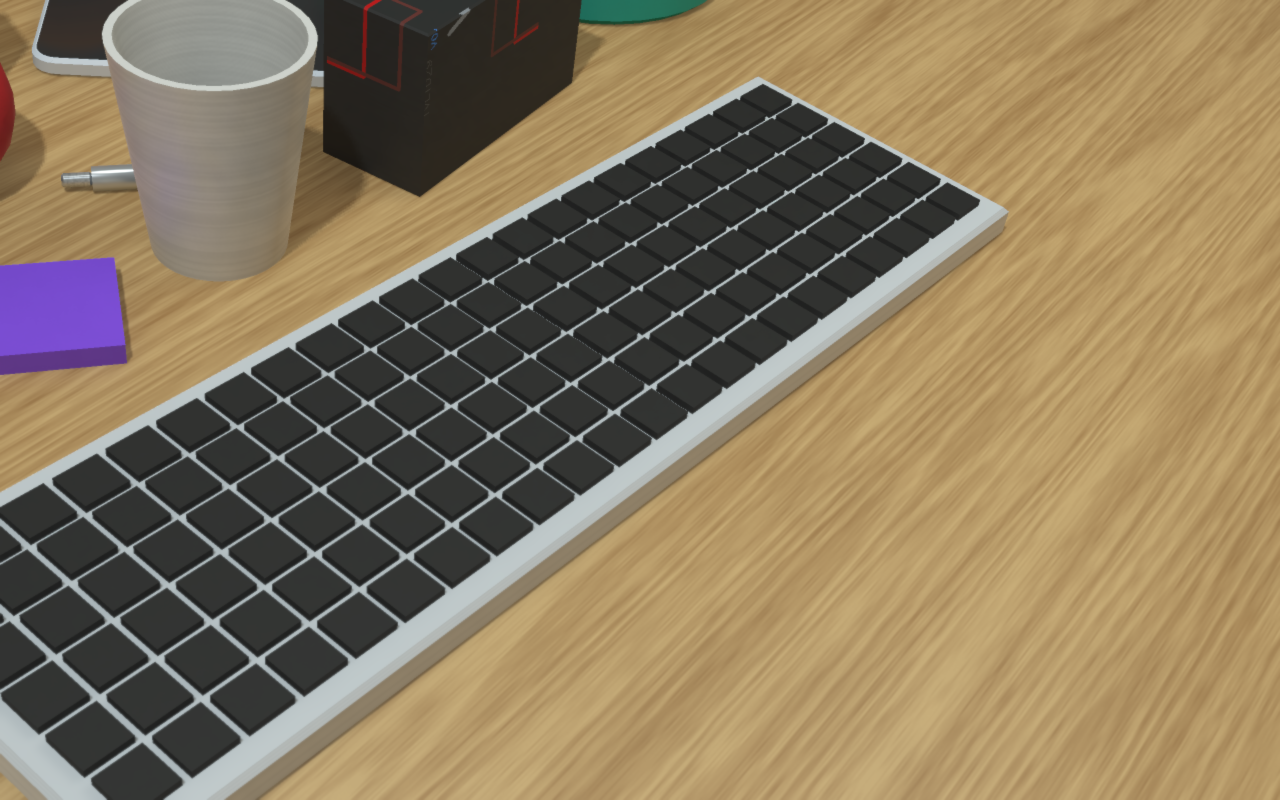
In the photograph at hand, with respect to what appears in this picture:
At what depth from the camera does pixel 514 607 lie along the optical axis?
1.697 feet

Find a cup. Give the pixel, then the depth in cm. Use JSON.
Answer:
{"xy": [213, 136], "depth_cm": 56.4}

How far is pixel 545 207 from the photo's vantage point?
0.645 metres

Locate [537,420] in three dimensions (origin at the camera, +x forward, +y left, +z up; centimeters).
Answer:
(55.6, 3.3, -0.7)

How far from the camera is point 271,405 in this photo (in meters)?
0.549

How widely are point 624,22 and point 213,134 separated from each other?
0.903ft

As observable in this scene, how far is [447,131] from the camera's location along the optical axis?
0.665 m

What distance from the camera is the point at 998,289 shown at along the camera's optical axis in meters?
0.673

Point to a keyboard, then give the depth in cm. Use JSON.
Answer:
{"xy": [439, 448], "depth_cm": 54.1}

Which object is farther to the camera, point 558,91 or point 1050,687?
point 558,91

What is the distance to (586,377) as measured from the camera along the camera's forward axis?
57.5 cm

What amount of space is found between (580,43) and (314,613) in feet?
1.215

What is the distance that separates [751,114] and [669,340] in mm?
159

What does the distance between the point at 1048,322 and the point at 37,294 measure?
0.372 m

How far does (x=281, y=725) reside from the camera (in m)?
0.457

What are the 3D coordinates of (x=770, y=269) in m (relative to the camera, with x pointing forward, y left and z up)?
(0.634, -0.048, 0.048)

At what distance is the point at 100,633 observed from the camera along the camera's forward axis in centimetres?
46.8

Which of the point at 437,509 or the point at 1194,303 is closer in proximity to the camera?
the point at 437,509

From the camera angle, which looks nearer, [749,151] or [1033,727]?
[1033,727]
